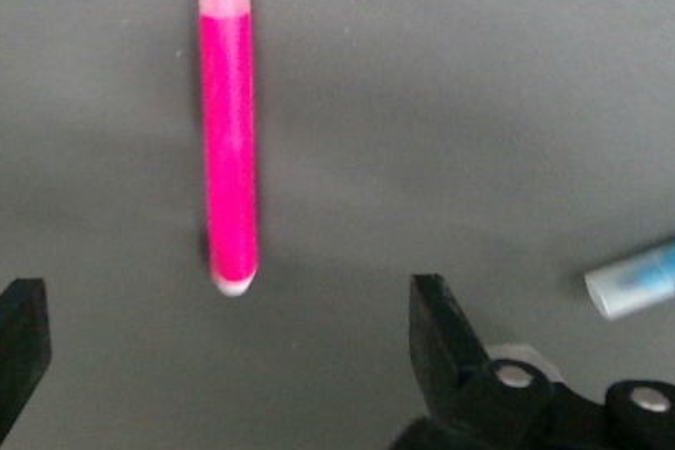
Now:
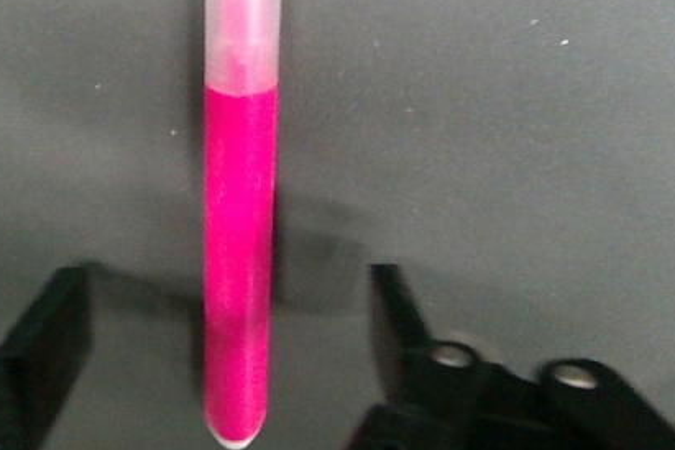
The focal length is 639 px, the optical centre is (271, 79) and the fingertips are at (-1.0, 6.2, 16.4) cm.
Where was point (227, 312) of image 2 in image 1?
[221, 173]
